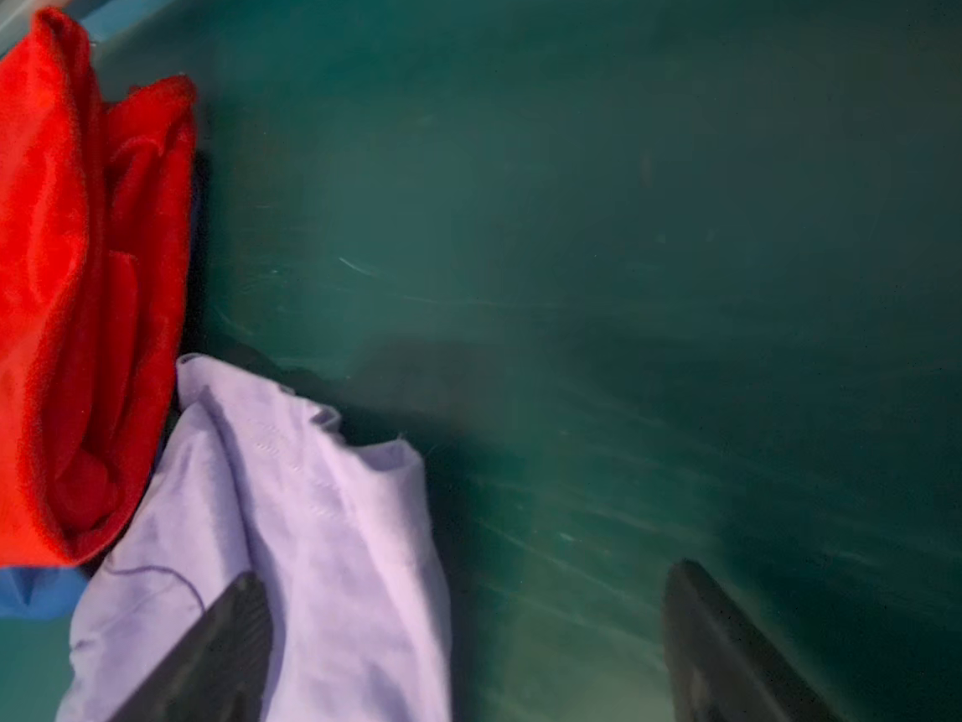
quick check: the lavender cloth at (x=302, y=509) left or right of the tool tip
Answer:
left
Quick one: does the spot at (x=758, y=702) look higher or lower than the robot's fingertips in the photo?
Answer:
lower
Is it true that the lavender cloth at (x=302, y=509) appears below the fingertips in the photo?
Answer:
no
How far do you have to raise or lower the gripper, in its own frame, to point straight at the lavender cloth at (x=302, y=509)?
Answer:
48 mm down
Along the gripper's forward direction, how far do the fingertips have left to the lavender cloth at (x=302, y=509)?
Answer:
about 62 mm
